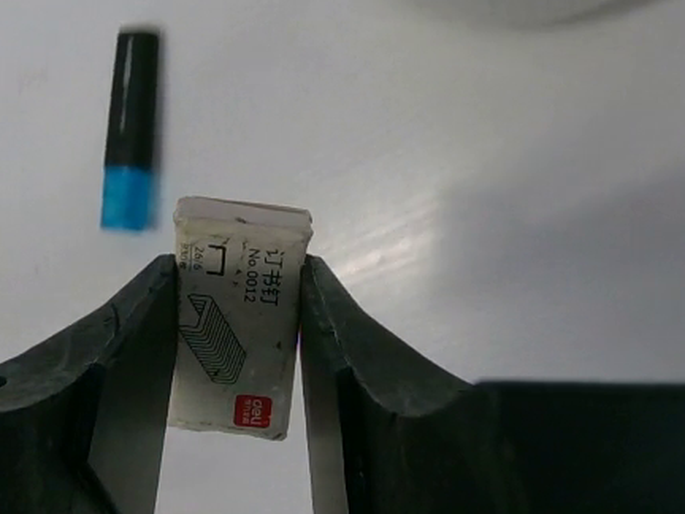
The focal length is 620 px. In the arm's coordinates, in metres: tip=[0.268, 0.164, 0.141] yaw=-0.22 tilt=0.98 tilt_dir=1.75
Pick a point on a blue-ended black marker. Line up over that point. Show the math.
Blue-ended black marker: at (127, 199)
Going straight down, the gripper lands at: (238, 273)
Error right in the picture ≈ -0.139 m
Error up in the picture ≈ 0.017 m
Picture right, in the arm's axes = (cos(yaw), sin(yaw)) = (cos(-0.22), sin(-0.22)) = (0.976, -0.218)
Picture up, in the arm's axes = (-sin(yaw), cos(yaw)) = (0.218, 0.976)
Move = error right · picture right + error up · picture up = -0.139 · (0.976, -0.218) + 0.017 · (0.218, 0.976) = (-0.132, 0.047) m
Target = tip + move = (0.268, 0.164) + (-0.132, 0.047) = (0.136, 0.211) m
Distance to move = √((-0.132)² + 0.047²) = 0.140 m
Lined up already (within 0.02 m)? 0.140 ≥ 0.02, so no
